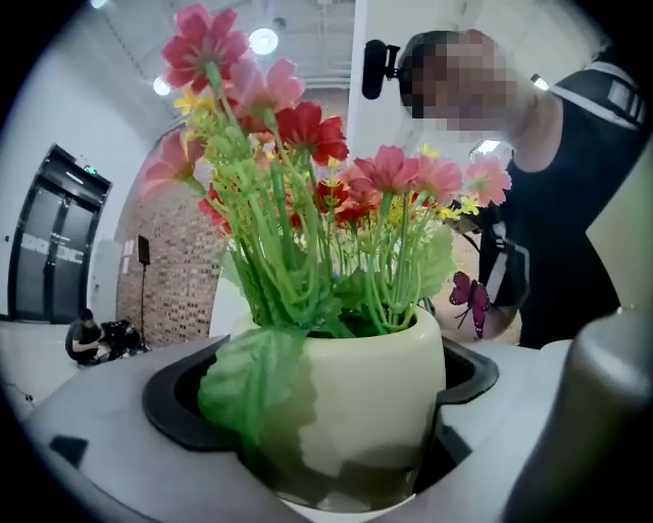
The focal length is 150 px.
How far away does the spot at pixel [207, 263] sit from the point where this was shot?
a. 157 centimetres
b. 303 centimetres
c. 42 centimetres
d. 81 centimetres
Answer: a.
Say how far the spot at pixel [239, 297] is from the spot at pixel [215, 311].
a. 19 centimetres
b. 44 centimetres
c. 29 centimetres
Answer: c.
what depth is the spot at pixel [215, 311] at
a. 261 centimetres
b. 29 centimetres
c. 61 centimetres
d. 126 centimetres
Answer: d.
